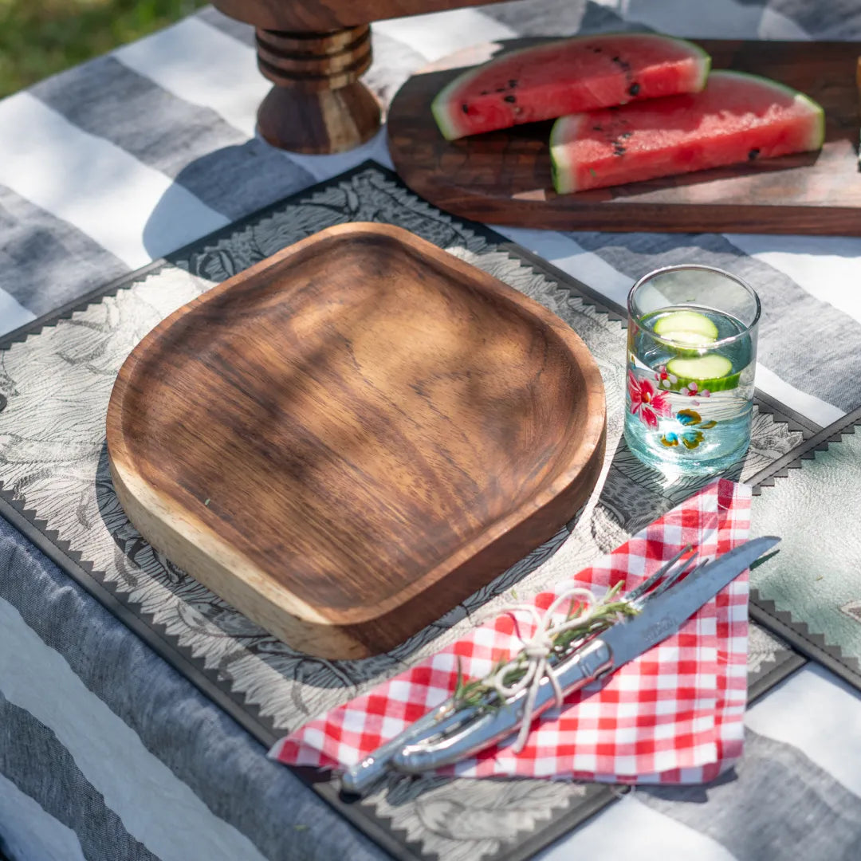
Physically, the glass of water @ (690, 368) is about 10.6 cm in length.
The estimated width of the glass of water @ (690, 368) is 6.4 cm.
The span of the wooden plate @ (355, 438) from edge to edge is 26.2 cm.
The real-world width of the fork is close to 2.0 cm.
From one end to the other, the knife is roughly 22.7 cm.
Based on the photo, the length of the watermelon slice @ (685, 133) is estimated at 17.1 cm.
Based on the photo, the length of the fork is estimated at 19.0 cm.
